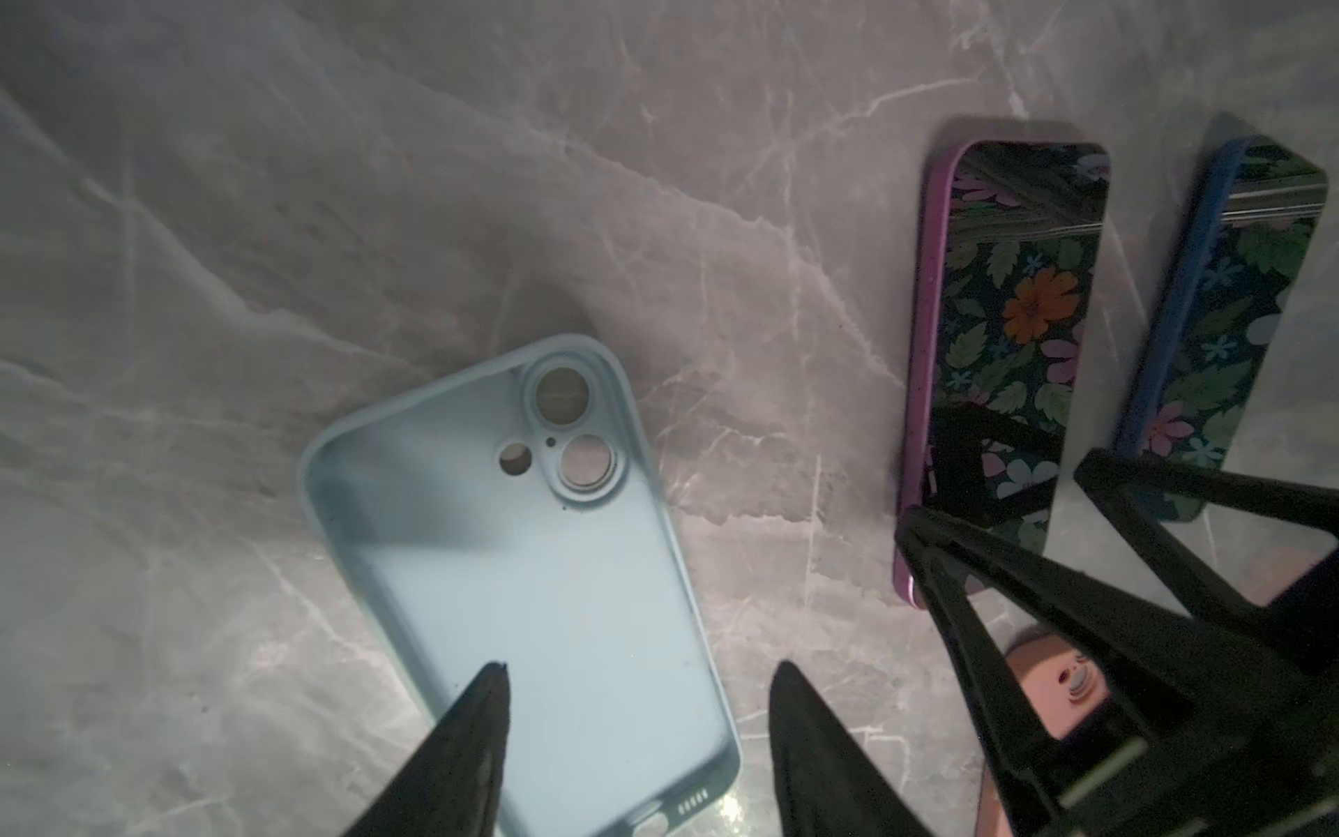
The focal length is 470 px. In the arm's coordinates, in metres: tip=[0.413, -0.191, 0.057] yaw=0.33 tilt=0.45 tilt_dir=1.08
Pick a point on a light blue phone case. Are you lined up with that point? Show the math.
Light blue phone case: at (535, 566)
Where the gripper would land: (589, 589)
Offset right in the picture ≈ -0.015 m
Offset up in the picture ≈ 0.008 m
Picture right, in the arm's axes = (cos(yaw), sin(yaw)) = (cos(0.33), sin(0.33)) = (0.946, 0.324)
Picture up, in the arm's axes = (-sin(yaw), cos(yaw)) = (-0.324, 0.946)
Move = offset right * picture right + offset up * picture up = -0.015 * (0.946, 0.324) + 0.008 * (-0.324, 0.946) = (-0.017, 0.003) m
Goal = tip + move = (0.413, -0.191) + (-0.017, 0.003) = (0.396, -0.188) m
Distance to move = sqrt((-0.017)^2 + 0.003^2) = 0.017 m
Lined up (within 0.02 m)? 0.017 < 0.02, so yes
